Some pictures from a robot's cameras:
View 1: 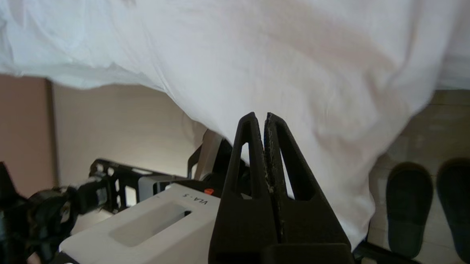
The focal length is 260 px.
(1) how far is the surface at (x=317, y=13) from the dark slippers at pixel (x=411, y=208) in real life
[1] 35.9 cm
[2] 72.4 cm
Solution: 2
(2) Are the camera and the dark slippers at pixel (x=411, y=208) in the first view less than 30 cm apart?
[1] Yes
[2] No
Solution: 2
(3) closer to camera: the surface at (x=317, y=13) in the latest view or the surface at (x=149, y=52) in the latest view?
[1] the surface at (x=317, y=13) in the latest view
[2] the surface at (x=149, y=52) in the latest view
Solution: 1
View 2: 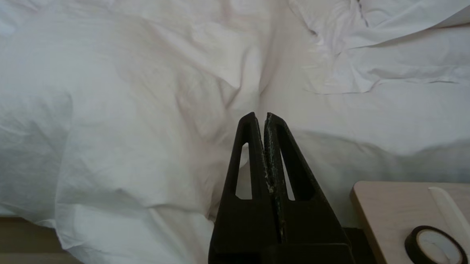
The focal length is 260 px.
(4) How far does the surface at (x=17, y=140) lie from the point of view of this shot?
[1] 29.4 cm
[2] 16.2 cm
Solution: 1
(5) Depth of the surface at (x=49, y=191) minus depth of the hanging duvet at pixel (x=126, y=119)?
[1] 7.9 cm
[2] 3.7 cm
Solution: 1
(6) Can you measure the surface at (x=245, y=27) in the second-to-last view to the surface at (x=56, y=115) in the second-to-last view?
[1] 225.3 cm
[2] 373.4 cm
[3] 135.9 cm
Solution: 1
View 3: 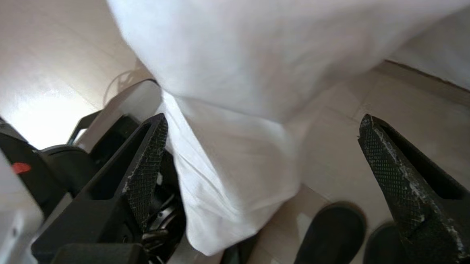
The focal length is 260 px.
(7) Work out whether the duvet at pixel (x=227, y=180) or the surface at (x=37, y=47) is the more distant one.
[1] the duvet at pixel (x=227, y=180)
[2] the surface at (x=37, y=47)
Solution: 2
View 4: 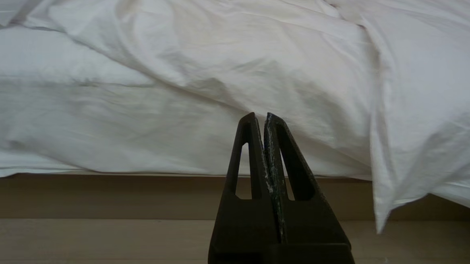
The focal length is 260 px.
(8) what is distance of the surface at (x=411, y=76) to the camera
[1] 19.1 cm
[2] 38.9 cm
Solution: 2
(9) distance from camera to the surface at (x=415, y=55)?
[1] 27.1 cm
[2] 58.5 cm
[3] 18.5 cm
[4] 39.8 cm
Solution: 4
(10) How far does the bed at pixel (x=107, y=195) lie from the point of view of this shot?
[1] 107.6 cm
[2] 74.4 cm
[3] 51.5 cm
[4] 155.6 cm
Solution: 2
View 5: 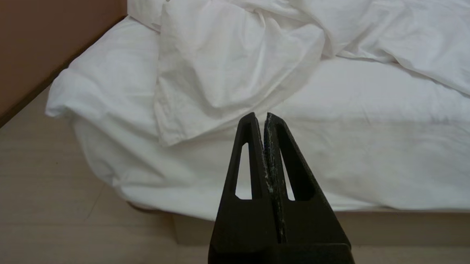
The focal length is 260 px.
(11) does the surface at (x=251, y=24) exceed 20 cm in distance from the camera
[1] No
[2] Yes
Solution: 2
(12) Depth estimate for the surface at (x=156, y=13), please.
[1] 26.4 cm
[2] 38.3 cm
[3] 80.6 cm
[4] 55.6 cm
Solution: 4
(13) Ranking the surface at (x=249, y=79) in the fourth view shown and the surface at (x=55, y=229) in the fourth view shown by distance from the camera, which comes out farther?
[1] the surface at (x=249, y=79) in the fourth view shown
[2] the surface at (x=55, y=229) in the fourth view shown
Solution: 2
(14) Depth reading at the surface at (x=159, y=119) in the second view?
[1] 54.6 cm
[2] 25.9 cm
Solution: 2
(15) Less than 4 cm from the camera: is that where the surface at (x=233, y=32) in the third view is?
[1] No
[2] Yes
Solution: 1
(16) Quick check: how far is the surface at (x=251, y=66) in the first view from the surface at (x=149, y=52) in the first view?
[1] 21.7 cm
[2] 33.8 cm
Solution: 1
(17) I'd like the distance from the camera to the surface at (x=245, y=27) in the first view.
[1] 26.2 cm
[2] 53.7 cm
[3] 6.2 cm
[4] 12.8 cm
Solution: 1
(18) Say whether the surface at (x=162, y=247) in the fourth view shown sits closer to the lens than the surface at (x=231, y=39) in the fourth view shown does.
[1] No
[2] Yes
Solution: 1
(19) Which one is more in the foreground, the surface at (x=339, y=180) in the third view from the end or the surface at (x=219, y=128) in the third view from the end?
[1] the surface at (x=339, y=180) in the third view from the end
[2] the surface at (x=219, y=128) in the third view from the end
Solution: 2
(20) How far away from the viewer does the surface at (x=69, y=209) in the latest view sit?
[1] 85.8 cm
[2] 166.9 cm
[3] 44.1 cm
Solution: 1
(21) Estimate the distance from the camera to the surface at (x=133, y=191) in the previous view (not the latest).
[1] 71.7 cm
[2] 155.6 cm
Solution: 1
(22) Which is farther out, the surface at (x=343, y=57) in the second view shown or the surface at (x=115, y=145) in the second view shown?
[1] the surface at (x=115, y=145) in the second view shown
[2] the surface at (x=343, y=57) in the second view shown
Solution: 2
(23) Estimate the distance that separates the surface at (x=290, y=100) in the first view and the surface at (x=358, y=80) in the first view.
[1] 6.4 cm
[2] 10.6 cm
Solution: 1
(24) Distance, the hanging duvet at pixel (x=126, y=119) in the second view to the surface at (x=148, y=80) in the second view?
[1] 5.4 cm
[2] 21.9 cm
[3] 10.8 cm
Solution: 1
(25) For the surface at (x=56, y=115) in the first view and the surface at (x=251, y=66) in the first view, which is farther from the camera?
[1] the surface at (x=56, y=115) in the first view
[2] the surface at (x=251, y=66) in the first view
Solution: 1
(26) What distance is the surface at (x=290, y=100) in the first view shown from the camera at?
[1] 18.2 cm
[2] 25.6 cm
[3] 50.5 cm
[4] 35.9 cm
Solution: 2
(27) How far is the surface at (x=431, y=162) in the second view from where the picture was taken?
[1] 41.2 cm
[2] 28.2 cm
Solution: 1
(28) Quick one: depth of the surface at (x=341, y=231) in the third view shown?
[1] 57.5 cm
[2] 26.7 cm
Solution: 1
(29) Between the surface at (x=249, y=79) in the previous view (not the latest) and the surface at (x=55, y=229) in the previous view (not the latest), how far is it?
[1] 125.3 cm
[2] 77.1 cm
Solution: 2
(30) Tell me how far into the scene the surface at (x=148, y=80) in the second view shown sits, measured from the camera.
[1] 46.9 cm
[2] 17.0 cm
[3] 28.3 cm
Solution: 3
